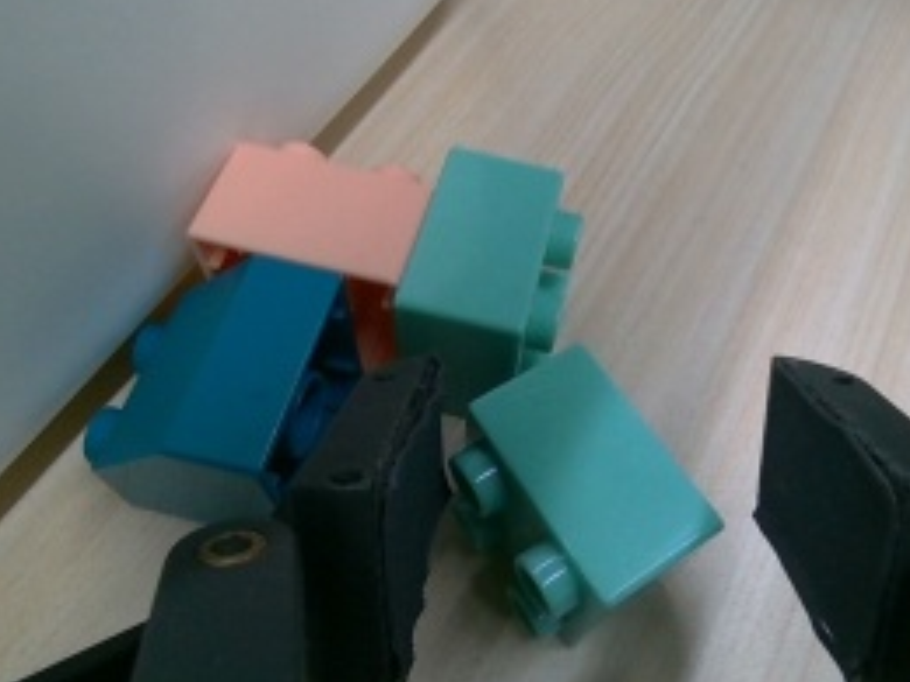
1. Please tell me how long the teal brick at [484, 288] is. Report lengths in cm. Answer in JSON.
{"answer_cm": 4.1}
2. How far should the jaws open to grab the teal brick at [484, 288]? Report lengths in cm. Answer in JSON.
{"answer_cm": 2.4}
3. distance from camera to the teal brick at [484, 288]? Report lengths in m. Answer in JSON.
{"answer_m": 0.109}
